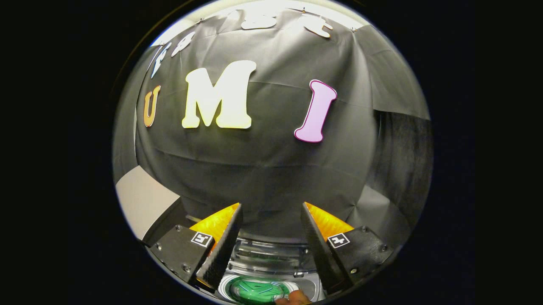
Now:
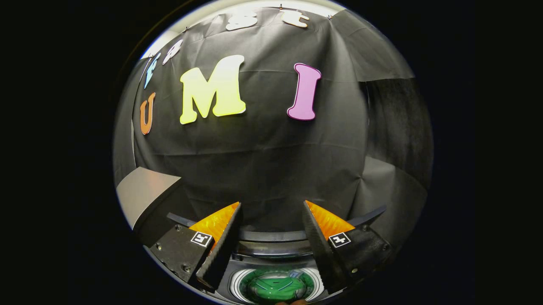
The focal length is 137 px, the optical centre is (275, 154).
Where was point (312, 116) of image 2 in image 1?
[319, 138]
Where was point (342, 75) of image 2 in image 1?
[359, 96]
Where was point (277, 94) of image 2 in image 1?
[287, 112]
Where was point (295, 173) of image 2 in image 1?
[291, 192]
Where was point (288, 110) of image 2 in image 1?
[296, 131]
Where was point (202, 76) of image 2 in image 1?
[208, 79]
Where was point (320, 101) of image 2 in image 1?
[330, 123]
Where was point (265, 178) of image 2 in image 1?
[261, 193]
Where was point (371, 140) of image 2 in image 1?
[373, 170]
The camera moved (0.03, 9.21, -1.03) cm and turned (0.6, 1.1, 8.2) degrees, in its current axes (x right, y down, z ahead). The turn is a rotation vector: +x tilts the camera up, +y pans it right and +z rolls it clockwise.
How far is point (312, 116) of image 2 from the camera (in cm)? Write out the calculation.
Same point in image 1: (319, 138)
Lens distortion: too large to triangulate
Depth by eye ≈ 52.1 cm
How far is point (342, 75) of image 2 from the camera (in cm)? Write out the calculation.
Same point in image 1: (359, 96)
Lens distortion: too large to triangulate
Depth by eye ≈ 46.8 cm
